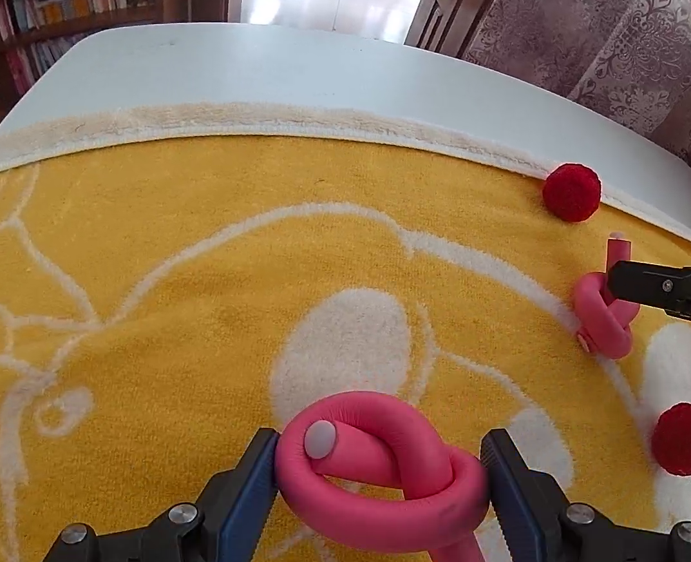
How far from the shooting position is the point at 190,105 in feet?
0.727

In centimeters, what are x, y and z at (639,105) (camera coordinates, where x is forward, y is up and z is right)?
(34.5, 22.7, 33.9)

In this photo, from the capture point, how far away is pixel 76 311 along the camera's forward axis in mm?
153

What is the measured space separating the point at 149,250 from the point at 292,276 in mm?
73

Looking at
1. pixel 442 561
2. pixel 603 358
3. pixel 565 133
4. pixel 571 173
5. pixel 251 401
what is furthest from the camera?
pixel 565 133

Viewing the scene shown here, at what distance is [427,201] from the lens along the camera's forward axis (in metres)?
0.221

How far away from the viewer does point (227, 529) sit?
0.068 m

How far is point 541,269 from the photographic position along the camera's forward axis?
0.694 ft

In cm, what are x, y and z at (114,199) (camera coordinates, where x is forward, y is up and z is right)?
(18.7, 4.8, -12.6)

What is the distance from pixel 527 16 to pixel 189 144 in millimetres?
637

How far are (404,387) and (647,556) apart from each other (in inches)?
4.71

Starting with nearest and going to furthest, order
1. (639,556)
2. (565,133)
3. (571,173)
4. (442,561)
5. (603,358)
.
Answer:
1. (639,556)
2. (442,561)
3. (603,358)
4. (571,173)
5. (565,133)

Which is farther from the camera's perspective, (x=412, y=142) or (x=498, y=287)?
(x=412, y=142)

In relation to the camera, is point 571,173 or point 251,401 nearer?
point 251,401

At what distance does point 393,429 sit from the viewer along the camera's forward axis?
0.107 meters

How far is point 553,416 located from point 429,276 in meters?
0.093

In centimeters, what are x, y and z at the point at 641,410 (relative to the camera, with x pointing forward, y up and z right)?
(17.4, -7.1, 17.1)

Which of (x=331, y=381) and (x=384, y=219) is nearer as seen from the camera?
(x=331, y=381)

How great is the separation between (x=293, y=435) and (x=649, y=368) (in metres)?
0.220

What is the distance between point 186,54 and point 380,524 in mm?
355

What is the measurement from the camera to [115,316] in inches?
6.13

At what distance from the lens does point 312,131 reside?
23.1cm

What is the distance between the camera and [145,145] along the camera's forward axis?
210 mm
